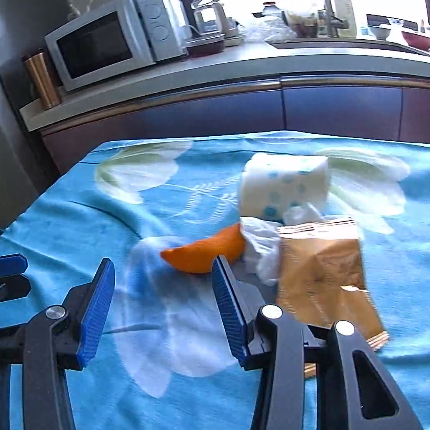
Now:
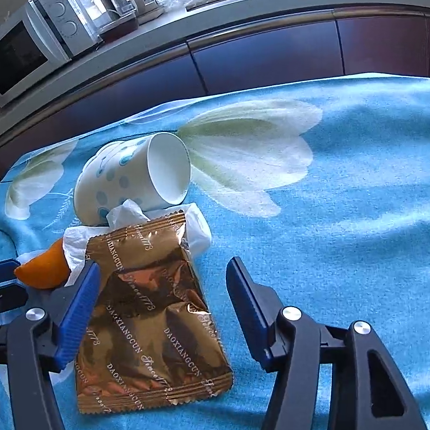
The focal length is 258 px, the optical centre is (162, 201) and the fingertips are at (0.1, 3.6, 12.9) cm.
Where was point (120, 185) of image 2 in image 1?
[297, 190]
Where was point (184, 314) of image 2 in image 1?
[352, 291]
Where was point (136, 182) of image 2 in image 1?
[312, 190]
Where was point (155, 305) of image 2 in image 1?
[336, 284]
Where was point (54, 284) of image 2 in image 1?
[211, 269]
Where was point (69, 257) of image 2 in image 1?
[255, 243]
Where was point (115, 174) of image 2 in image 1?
[293, 180]
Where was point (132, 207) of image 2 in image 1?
[313, 209]
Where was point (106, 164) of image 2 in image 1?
[278, 170]
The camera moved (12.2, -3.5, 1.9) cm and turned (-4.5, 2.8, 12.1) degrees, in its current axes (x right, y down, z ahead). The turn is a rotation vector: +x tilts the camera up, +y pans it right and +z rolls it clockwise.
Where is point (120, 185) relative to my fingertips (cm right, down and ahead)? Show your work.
Same point in image 1: (297, 190)
Lens distortion: too large to triangulate
Estimated depth ≈ 17.2 cm
Right of the camera = (x − centre x) × depth / focal length = (120 − 162) × 17.2 / 258 = -2.8 cm
Down from the camera = (y − centre y) × depth / focal length = (185 − 201) × 17.2 / 258 = -1.1 cm
From the fingertips = (right, down, depth) − fingertips = (-2.8, -1.1, 17.2) − (0.1, 3.6, 12.9) = (-2.9, -4.7, 4.3) cm
Between the fingers? no
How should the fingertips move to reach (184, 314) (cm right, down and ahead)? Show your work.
Same point in image 1: (352, 291)
Lens distortion: too large to triangulate
Estimated depth ≈ 12.2 cm
Right of the camera ≈ 1.1 cm
Down from the camera ≈ 5.7 cm
From the fingertips = (right, down, depth) − fingertips = (1.1, 5.7, 12.2) − (0.1, 3.6, 12.9) = (1.0, 2.1, -0.7) cm
Between the fingers? no
